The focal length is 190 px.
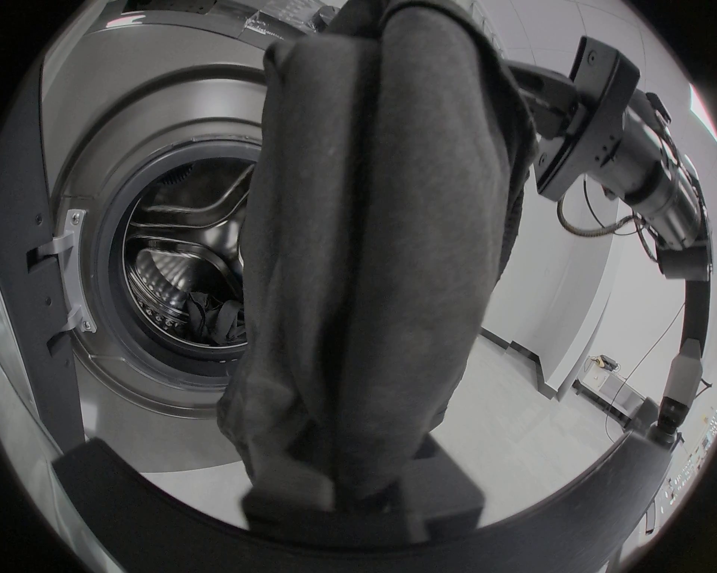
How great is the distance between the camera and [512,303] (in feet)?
6.15

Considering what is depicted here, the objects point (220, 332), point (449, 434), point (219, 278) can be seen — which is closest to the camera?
point (220, 332)

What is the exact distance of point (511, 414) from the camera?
2.615ft

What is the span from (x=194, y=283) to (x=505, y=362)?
224.9 cm

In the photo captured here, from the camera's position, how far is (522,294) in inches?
70.85

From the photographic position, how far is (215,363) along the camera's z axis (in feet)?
0.84

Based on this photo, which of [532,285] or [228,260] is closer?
[228,260]

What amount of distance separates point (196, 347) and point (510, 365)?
223.3 cm

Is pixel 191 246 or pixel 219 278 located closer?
pixel 191 246

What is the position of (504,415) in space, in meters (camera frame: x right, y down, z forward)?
(0.802, 0.718, 0.779)

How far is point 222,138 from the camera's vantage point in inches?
5.01

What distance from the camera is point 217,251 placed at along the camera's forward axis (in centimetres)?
39.1

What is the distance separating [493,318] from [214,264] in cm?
257.8

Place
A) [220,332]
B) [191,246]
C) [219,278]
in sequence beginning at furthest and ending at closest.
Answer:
[219,278]
[191,246]
[220,332]

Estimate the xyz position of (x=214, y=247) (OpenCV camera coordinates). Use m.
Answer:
(-0.336, -0.090, 0.383)

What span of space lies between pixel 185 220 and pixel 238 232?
0.12m

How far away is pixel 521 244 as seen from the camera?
181.8 cm

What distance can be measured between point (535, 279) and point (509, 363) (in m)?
1.00

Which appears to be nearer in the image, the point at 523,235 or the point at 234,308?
the point at 234,308

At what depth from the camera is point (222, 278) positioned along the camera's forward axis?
1.395 ft

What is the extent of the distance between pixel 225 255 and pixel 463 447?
102.0cm

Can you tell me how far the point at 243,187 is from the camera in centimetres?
37.3

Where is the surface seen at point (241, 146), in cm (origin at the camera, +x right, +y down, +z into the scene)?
(-11.0, -13.1, 14.0)
